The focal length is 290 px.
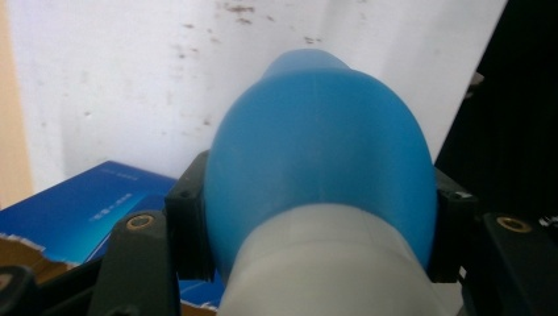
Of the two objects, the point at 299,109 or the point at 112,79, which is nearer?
the point at 299,109

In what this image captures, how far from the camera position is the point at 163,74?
314 mm

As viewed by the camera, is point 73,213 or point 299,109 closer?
point 299,109

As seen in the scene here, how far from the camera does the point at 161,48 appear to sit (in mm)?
304

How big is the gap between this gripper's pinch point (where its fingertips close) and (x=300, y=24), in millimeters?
214

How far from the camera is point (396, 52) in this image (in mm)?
273

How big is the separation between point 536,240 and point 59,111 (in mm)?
442

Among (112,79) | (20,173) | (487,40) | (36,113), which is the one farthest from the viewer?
(20,173)

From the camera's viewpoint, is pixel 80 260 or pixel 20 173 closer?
pixel 80 260

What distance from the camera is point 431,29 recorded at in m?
0.26

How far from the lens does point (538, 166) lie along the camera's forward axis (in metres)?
0.34

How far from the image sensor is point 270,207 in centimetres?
6.8

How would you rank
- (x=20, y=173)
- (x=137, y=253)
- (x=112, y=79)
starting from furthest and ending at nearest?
(x=20, y=173) → (x=112, y=79) → (x=137, y=253)

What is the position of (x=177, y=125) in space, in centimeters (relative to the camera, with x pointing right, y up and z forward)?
(-11.8, 3.7, 33.4)

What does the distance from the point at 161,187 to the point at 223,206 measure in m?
0.29

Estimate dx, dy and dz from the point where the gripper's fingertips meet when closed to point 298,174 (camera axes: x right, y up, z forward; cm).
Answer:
(-0.6, 0.3, -4.4)

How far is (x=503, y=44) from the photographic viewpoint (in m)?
0.38

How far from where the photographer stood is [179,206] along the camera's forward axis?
7.7cm

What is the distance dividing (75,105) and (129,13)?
5.33 inches

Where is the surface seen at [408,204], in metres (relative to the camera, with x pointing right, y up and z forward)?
(0.033, -0.012, 0.071)

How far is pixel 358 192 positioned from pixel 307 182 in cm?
1.2

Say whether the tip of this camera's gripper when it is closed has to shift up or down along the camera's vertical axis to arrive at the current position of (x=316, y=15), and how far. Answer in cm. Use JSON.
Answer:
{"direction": "up", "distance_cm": 14.3}

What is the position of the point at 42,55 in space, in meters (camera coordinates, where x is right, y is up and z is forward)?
(-0.272, 0.118, 0.327)

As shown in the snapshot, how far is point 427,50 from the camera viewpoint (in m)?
0.27

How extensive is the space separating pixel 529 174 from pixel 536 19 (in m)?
0.19

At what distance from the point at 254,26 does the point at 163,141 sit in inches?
6.72

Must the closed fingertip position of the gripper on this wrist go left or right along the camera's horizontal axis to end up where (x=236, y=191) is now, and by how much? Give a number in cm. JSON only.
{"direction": "left", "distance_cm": 2.1}
